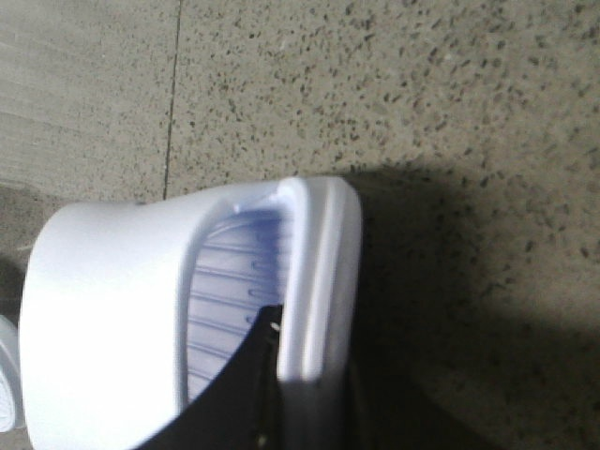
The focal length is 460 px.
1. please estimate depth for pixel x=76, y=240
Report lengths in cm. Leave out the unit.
14.1
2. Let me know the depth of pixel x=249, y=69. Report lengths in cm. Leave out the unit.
19.3
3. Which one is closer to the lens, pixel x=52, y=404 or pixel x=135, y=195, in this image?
pixel x=52, y=404
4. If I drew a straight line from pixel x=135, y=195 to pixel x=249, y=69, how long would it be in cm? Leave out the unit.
10.0
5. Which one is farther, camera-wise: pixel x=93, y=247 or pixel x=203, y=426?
pixel x=93, y=247
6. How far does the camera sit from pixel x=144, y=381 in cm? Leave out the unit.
11.7
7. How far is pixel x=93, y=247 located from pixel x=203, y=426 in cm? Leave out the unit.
8.4
